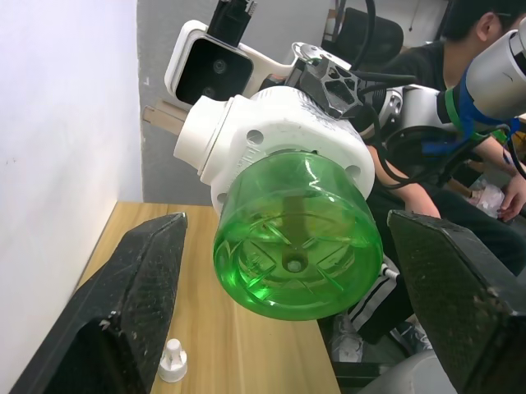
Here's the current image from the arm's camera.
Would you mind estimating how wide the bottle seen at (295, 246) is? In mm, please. Approximately 43mm.
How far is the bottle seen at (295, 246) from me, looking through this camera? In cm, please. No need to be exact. Close to 9cm.
